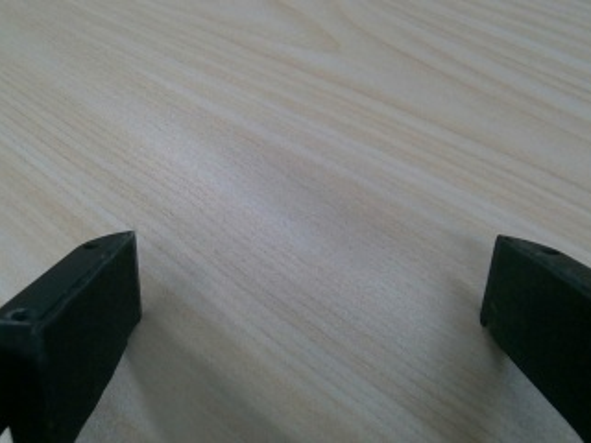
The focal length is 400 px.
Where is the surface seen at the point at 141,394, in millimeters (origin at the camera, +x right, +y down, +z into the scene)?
(-35, 40, 90)

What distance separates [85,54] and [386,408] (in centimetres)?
15.0

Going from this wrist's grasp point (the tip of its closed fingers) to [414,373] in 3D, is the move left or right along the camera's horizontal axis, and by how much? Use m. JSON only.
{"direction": "right", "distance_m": 0.026}

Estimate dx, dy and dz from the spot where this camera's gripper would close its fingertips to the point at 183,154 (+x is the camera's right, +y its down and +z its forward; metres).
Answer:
(-0.036, -0.027, 0.010)

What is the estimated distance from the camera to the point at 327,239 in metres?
0.111

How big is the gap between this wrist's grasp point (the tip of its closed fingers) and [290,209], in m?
0.011

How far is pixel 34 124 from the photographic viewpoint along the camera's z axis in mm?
125

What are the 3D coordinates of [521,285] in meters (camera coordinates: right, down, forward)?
(0.042, 0.012, 0.078)

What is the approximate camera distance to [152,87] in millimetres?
135

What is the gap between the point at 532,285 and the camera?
0.075m

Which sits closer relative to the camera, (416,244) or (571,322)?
(571,322)

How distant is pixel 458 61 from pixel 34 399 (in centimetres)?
15.8

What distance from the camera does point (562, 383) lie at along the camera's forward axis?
0.230 ft

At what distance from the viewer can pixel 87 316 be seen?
0.062 meters

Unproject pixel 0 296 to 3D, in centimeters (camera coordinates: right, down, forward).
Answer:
(-7.6, 1.9, 9.8)

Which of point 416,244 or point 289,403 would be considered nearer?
point 289,403

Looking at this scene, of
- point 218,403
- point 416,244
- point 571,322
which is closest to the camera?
point 571,322

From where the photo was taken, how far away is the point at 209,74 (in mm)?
139

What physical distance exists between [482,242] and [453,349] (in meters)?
0.032

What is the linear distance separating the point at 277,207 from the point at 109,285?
5.6cm

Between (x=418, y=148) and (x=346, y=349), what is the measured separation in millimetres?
67

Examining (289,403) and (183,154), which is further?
(183,154)

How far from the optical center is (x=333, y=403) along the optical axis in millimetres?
91

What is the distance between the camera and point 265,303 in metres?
0.102

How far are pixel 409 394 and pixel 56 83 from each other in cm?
14.6

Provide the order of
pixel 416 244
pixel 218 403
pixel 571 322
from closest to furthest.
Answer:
pixel 571 322 → pixel 218 403 → pixel 416 244

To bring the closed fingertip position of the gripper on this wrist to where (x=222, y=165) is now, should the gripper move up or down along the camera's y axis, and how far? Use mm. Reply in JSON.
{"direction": "up", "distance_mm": 24}
